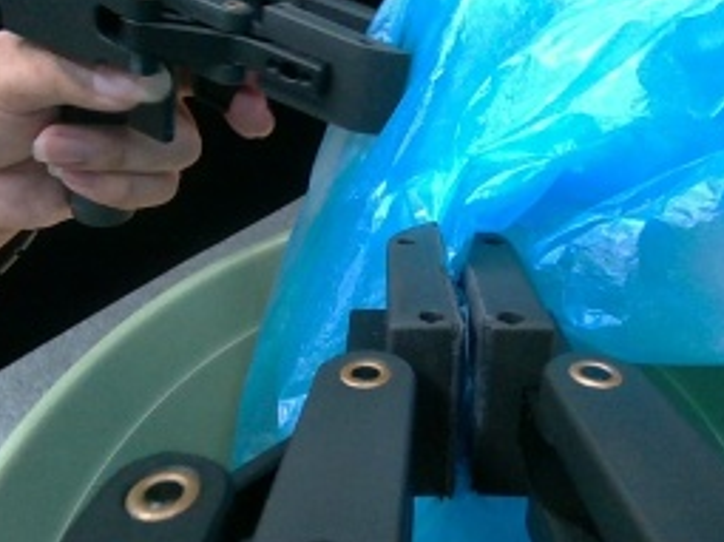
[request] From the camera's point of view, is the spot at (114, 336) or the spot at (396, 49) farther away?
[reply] spot at (114, 336)
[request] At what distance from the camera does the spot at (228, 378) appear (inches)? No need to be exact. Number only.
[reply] 9
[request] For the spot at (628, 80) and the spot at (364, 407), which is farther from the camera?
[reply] spot at (628, 80)
